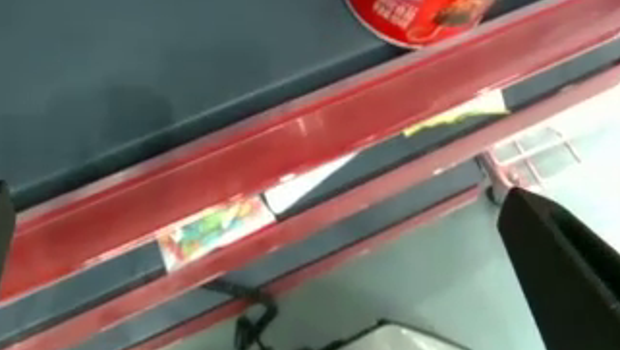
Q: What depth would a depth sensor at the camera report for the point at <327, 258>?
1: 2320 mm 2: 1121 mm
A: 2: 1121 mm
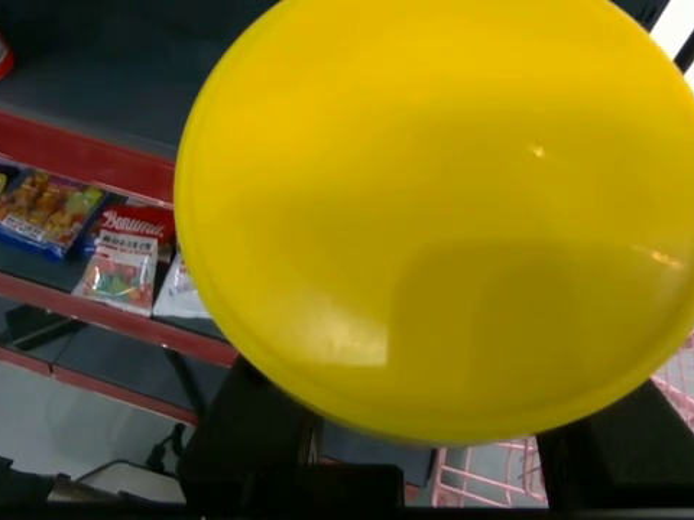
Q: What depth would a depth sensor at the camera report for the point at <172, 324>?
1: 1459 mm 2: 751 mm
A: 2: 751 mm
